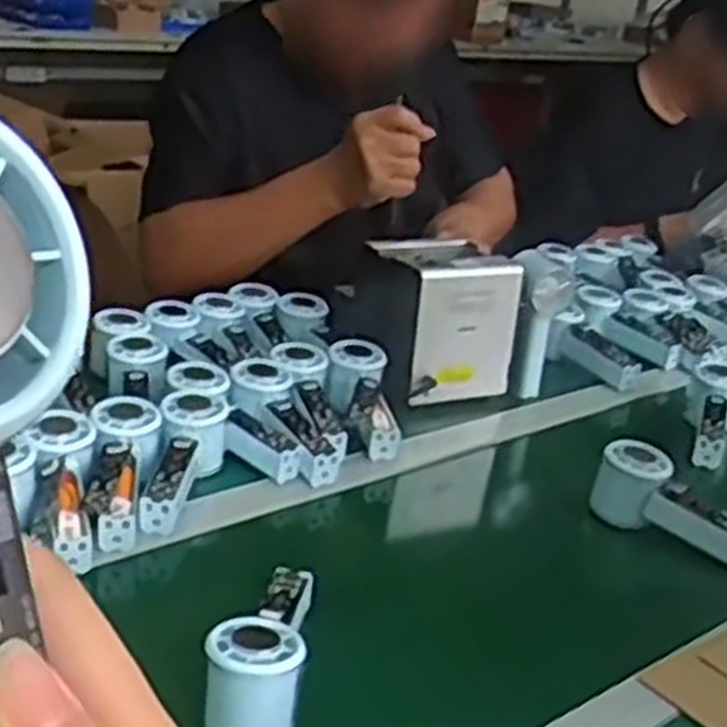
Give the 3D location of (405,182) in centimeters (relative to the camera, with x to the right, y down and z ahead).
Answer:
(4.3, -18.5, 111.5)

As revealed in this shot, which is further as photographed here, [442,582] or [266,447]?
[442,582]

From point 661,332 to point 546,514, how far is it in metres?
0.26

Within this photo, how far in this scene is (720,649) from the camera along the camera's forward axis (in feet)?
2.95

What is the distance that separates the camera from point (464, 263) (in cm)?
106.4

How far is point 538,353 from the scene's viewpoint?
3.709ft

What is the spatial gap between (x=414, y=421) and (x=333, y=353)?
108mm

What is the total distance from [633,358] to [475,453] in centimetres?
23.3

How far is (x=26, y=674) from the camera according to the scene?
18.2 cm

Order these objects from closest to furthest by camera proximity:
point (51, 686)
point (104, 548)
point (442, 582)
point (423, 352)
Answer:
1. point (51, 686)
2. point (104, 548)
3. point (423, 352)
4. point (442, 582)

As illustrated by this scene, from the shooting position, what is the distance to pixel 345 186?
1.14 m

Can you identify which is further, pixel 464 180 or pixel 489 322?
pixel 464 180

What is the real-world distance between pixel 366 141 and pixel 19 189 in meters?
0.94

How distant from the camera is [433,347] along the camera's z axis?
1041mm

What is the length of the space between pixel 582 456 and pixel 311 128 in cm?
49.7

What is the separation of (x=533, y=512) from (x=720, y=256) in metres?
0.55

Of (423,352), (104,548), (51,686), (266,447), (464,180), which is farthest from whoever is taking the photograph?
(464,180)

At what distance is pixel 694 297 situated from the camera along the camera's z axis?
4.557ft

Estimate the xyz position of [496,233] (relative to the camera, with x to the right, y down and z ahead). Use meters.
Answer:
(0.185, -0.181, 1.513)

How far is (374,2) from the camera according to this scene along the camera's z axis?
1164 mm

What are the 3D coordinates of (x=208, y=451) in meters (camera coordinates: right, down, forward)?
(-0.128, 0.073, 0.889)

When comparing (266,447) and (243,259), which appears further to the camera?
(243,259)

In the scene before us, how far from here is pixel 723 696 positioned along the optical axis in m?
0.71
